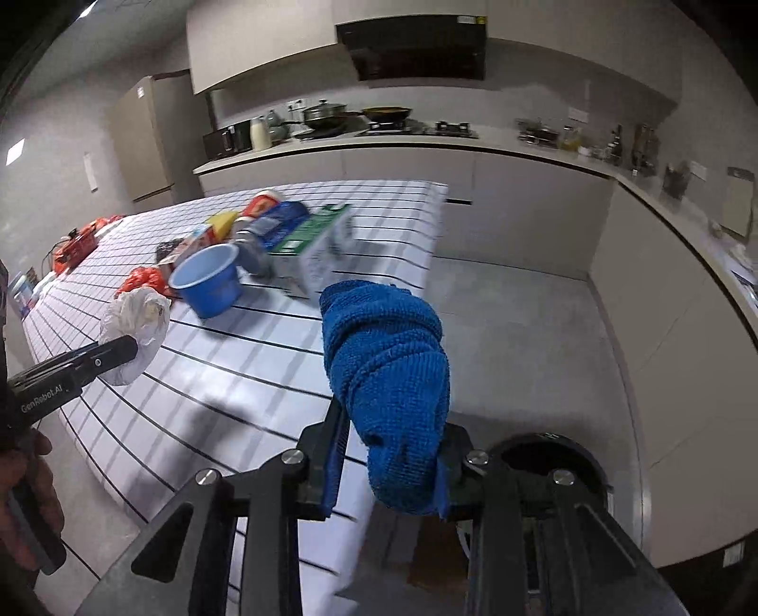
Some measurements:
- Before I do anything, I need to know how wide the blue cloth at (385, 360) is.
- roughly 3.7 cm
- Which is the far one, the blue cloth at (385, 360) or the blue bowl at (206, 281)?
- That's the blue bowl.
- Now find how far the blue cloth at (385, 360) is from the blue bowl at (206, 281).
- My estimate is 24.4 cm.
